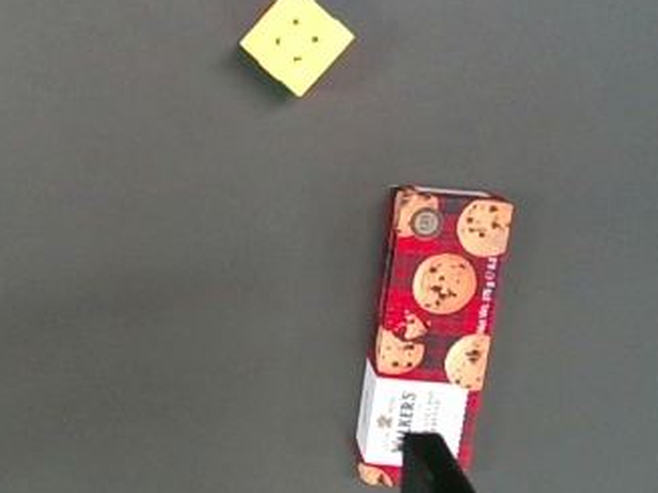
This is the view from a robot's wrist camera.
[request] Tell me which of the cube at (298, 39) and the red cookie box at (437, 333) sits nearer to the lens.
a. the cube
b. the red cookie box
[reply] a. the cube
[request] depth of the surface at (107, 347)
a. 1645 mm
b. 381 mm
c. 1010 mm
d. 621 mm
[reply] d. 621 mm
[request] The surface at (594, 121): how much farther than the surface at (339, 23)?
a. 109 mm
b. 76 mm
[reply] a. 109 mm
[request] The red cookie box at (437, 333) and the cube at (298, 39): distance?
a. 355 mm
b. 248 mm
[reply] b. 248 mm
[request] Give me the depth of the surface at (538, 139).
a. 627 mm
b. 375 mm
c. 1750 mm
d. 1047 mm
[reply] a. 627 mm
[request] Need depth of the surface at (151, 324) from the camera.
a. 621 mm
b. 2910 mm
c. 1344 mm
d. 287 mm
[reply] a. 621 mm
